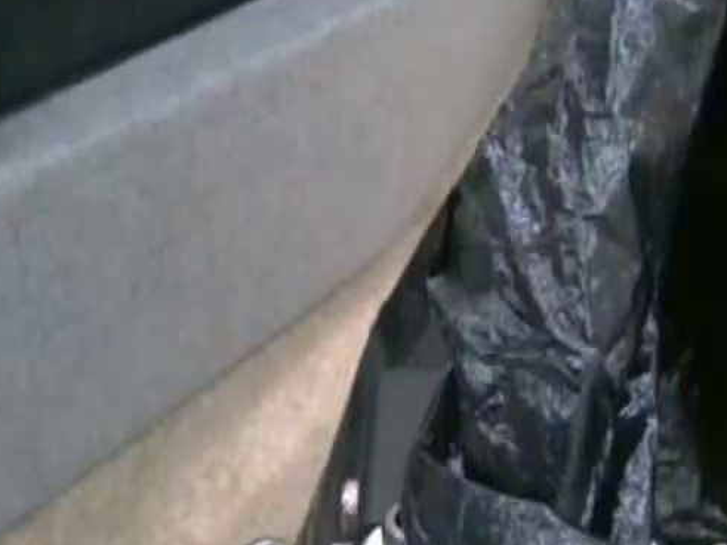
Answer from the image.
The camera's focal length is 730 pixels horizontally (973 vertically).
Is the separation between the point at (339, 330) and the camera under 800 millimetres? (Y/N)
Y
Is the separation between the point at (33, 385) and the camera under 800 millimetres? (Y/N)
Y
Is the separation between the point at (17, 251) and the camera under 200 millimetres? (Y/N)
N
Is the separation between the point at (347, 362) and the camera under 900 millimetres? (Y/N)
Y
